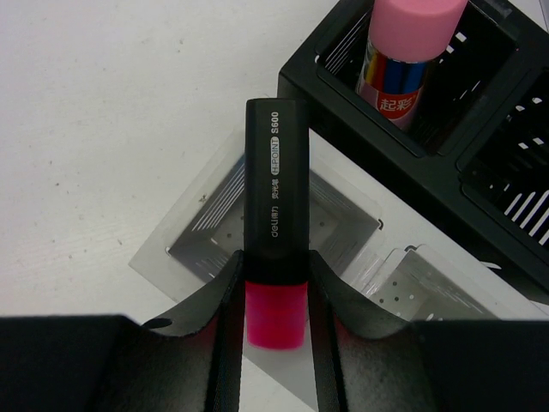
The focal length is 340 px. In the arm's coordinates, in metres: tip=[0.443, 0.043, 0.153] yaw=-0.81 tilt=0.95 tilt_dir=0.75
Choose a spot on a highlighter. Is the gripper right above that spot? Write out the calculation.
Highlighter: at (277, 128)
Where the gripper would land: (278, 251)
Offset right in the image ≈ 0.000 m
Offset up in the image ≈ 0.051 m
Image right, in the arm's axes = (cos(yaw), sin(yaw)) = (cos(-0.81), sin(-0.81)) = (0.689, -0.724)
Image up, in the arm's axes = (-sin(yaw), cos(yaw)) = (0.724, 0.689)
Move = offset right × image right + offset up × image up = 0.000 × (0.689, -0.724) + 0.051 × (0.724, 0.689) = (0.037, 0.035) m
New position = tip + move = (0.443, 0.043) + (0.037, 0.035) = (0.480, 0.078) m
Distance to move = √(0.037² + 0.035²) = 0.051 m
Lined up (within 0.02 m)? 0.051 ≥ 0.02, so no
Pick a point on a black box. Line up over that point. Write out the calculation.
Black box: at (464, 116)
Where the gripper would land: (278, 251)
Offset right in the image ≈ 0.095 m
Offset up in the image ≈ 0.067 m
Image right, in the arm's axes = (cos(yaw), sin(yaw)) = (cos(-0.81), sin(-0.81)) = (0.689, -0.724)
Image up, in the arm's axes = (-sin(yaw), cos(yaw)) = (0.724, 0.689)
Move = offset right × image right + offset up × image up = 0.095 × (0.689, -0.724) + 0.067 × (0.724, 0.689) = (0.114, -0.023) m
New position = tip + move = (0.443, 0.043) + (0.114, -0.023) = (0.557, 0.020) m
Distance to move = √(0.114² + (-0.023)²) = 0.116 m
Lined up before moving (within 0.02 m)? 0.116 ≥ 0.02, so no
